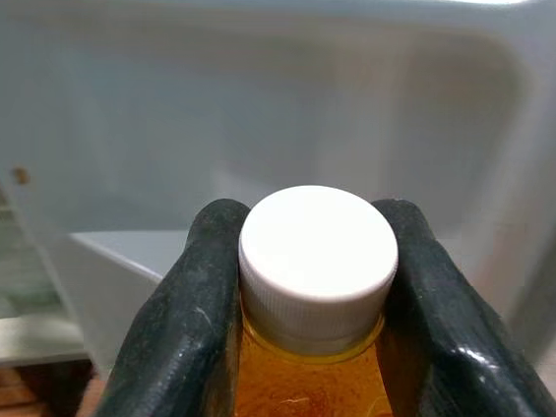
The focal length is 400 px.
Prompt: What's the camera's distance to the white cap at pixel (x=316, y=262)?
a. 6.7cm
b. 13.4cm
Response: a

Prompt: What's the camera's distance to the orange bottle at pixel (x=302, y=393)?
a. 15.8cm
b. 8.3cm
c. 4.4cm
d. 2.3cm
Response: b

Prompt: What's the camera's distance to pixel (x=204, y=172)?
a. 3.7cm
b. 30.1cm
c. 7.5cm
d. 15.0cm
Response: b

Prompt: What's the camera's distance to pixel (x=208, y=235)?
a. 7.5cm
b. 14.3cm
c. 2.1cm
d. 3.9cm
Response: a

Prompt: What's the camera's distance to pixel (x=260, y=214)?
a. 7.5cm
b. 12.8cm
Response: a

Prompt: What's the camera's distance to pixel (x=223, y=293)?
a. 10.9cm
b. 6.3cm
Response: b

